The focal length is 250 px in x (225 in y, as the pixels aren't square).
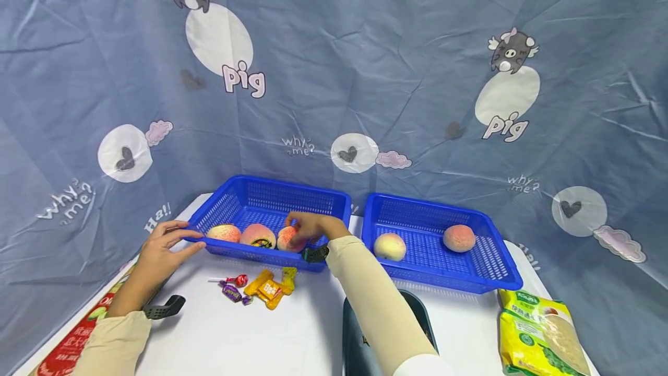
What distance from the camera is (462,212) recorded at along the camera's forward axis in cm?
72.0

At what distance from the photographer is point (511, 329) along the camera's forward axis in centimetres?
50.4

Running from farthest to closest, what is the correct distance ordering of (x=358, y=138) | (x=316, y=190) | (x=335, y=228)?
1. (x=316, y=190)
2. (x=358, y=138)
3. (x=335, y=228)

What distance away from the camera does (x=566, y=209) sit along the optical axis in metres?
0.627

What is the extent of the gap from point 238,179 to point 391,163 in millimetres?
426

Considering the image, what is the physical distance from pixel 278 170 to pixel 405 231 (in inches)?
16.58

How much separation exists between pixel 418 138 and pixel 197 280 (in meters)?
0.620

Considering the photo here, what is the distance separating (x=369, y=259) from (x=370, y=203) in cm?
28.8

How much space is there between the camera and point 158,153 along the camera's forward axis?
0.585 m

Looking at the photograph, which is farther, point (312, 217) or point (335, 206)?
point (335, 206)

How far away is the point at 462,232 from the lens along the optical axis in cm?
67.4

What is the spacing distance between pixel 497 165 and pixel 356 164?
373mm

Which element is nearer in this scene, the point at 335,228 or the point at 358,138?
the point at 335,228

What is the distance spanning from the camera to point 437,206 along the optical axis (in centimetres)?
72.4

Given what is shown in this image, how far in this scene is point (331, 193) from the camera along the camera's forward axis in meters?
0.704

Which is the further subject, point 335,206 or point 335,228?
point 335,206

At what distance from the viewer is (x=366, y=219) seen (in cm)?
63.7

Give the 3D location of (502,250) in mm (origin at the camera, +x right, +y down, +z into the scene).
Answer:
(388, 167, 598)

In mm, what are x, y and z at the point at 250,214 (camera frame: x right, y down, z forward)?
(-261, 87, 729)

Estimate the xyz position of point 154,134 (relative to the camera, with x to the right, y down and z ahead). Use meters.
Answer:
(-0.418, -0.134, 0.560)

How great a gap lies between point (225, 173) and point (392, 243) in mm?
520

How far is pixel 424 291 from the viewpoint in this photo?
0.586 meters

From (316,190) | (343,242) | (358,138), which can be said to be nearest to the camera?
(343,242)
